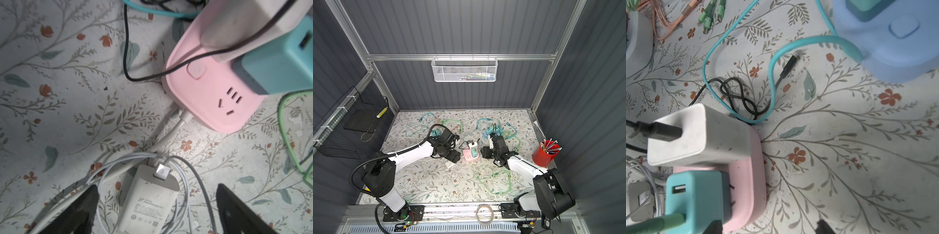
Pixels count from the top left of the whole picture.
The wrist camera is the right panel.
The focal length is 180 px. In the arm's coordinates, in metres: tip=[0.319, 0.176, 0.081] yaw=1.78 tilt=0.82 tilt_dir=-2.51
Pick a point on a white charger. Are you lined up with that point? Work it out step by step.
White charger: pixel (702, 137)
Where the gripper would land if lowered vertically: (799, 210)
Offset right in the picture ≈ -0.037 m
Offset up in the picture ≈ 0.049 m
Picture right, in the arm's axes = (cos(yaw), sin(yaw)) = (cos(1.78), sin(1.78)) = (-0.208, 0.978)
Picture up, in the arm's axes = (-sin(yaw), cos(yaw)) = (-0.978, -0.208)
Move = offset right × picture right + offset up × picture up = -0.037 × (-0.208, 0.978) + 0.049 × (-0.978, -0.208) = (-0.040, -0.046) m
Target = tip + move = (0.319, 0.176) + (-0.040, -0.046) = (0.279, 0.130) m
Length of the move = √((-0.040)² + (-0.046)²) = 0.061 m
Lined up (within 0.02 m)? 0.061 ≥ 0.02, so no
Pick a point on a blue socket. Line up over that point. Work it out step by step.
Blue socket: pixel (907, 38)
Where the gripper would land if lowered vertically: (799, 210)
Offset right in the picture ≈ 0.091 m
Offset up in the picture ≈ 0.114 m
Picture right, in the arm's axes = (cos(yaw), sin(yaw)) = (cos(1.78), sin(1.78)) = (-0.208, 0.978)
Picture up, in the arm's axes = (-sin(yaw), cos(yaw)) = (-0.978, -0.208)
Move = offset right × picture right + offset up × picture up = 0.091 × (-0.208, 0.978) + 0.114 × (-0.978, -0.208) = (-0.130, 0.065) m
Target = tip + move = (0.319, 0.176) + (-0.130, 0.065) = (0.189, 0.241) m
Length of the move = √((-0.130)² + 0.065²) = 0.145 m
Lined up already (within 0.02 m)? 0.145 ≥ 0.02, so no
